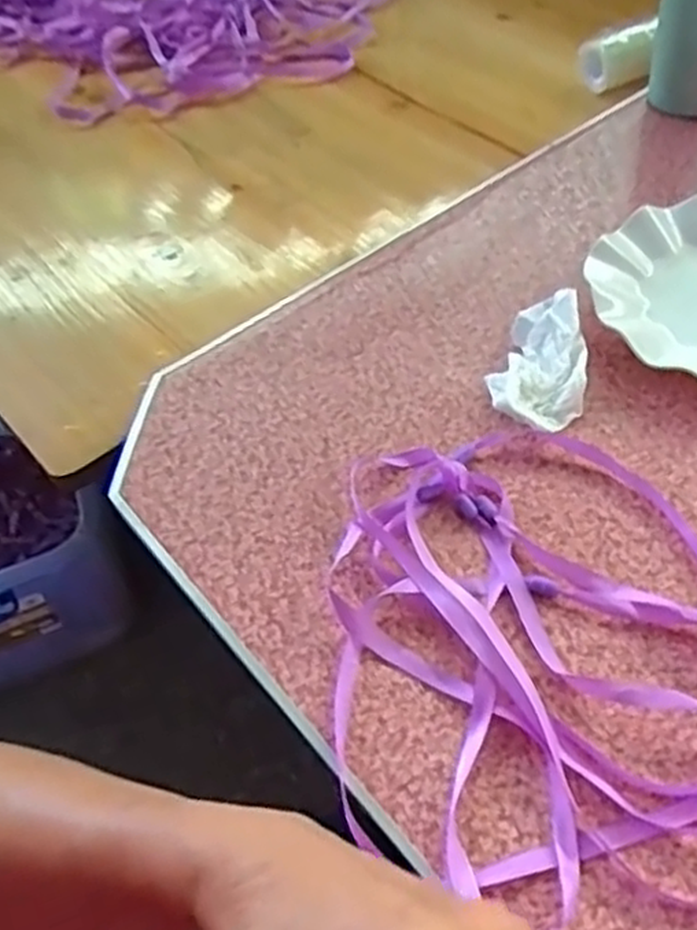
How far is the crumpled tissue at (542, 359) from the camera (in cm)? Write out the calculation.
Edge pixels: (557, 290), (557, 431)
True size ~ 9.0 cm
Size in pixels = 431 - 290 = 141 px
Focal length ~ 830 px
Distance = focal length * true size / size in pixels = 830 * 9.0 / 141 = 53.0 cm
